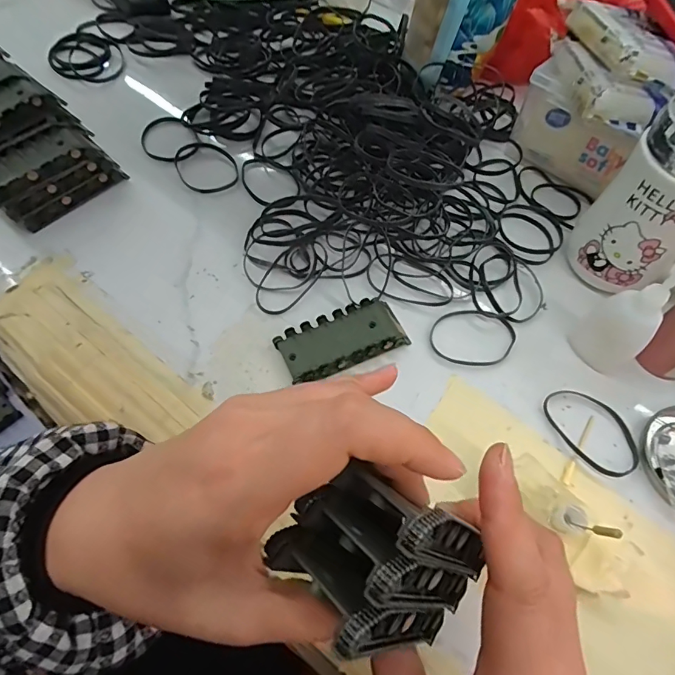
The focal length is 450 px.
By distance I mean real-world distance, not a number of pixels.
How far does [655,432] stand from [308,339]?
0.850 feet

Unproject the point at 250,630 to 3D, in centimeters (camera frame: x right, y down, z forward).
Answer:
(-3.0, 10.0, 15.4)

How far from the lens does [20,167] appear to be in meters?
0.363

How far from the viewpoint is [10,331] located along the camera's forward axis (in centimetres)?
34.1

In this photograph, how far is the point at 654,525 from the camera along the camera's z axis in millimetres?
289

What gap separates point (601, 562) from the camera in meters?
0.251

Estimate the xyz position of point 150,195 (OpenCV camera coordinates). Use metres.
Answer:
(-0.172, -0.131, 0.416)

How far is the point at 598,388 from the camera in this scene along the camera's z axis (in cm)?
34.0

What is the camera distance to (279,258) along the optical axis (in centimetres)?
37.6

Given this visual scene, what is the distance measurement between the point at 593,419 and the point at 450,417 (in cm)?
10.5

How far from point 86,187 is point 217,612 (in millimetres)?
379

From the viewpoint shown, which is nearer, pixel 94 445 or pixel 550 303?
pixel 94 445

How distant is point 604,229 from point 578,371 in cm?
11.1

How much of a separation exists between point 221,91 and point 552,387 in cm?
43.8

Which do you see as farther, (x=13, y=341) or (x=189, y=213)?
(x=189, y=213)

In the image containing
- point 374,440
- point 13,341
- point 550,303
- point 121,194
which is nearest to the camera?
point 374,440

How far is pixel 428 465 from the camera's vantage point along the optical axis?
13.5cm

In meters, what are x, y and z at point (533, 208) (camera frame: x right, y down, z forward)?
(0.186, -0.123, 0.428)

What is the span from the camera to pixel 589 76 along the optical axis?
35.4 centimetres

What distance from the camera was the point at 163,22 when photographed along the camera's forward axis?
521 mm

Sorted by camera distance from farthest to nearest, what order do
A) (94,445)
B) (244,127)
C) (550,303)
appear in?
(244,127), (550,303), (94,445)

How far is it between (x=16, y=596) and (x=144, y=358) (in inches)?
7.79

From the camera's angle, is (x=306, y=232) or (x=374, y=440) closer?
(x=374, y=440)
